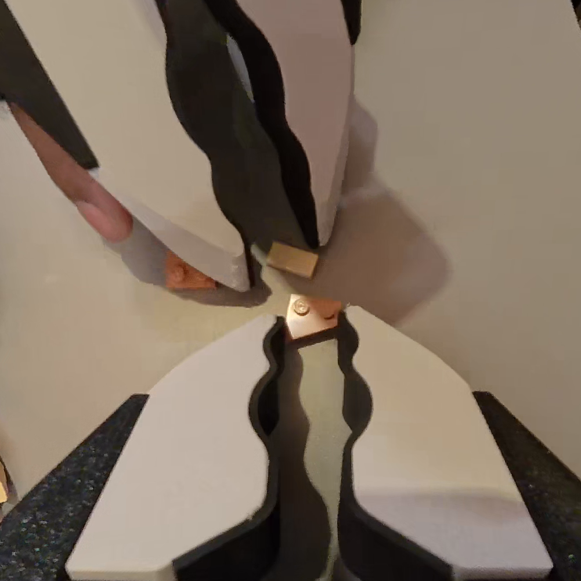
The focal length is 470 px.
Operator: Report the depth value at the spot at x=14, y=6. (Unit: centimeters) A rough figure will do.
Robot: approx. 10 centimeters
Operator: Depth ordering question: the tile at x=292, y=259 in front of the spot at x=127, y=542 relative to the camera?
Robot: no
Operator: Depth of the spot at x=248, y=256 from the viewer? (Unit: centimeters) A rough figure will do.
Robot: approx. 14 centimeters
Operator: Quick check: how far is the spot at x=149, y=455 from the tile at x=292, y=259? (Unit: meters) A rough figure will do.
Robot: approx. 0.09 meters
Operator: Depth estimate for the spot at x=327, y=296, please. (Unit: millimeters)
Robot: approx. 156 millimeters
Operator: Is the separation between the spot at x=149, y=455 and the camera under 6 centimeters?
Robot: no
